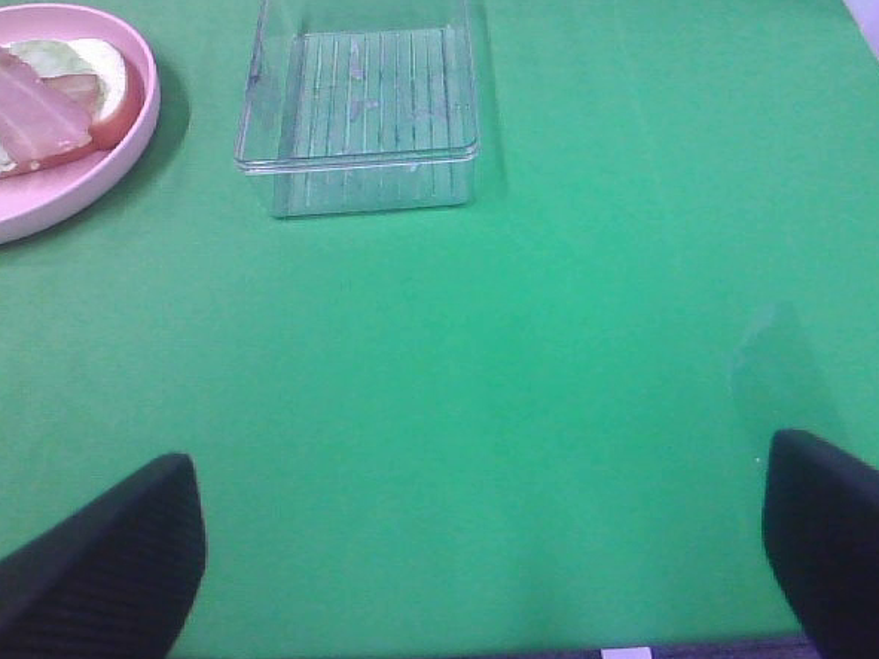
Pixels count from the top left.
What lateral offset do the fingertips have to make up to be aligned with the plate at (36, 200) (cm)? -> Around 24.7 cm left.
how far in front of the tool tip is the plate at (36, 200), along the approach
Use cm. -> The plate at (36, 200): 33.4 cm.
